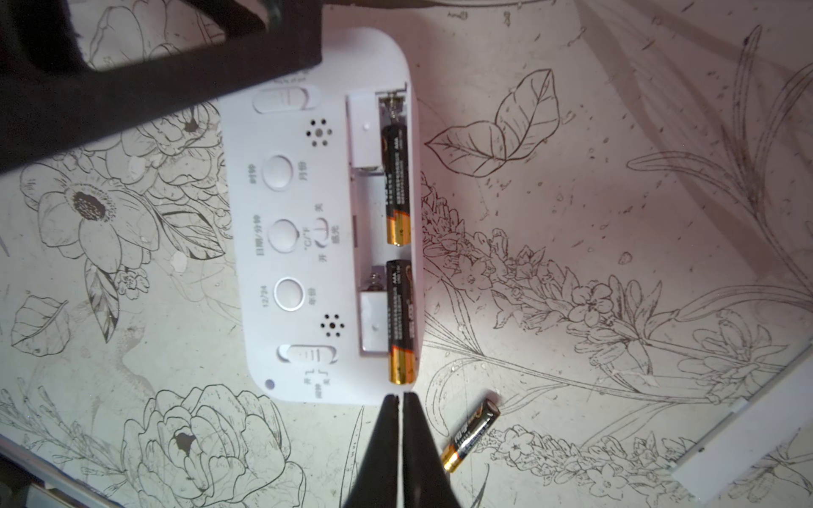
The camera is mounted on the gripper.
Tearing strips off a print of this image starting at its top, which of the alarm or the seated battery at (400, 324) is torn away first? the alarm
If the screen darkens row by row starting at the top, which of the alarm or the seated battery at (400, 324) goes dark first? the alarm
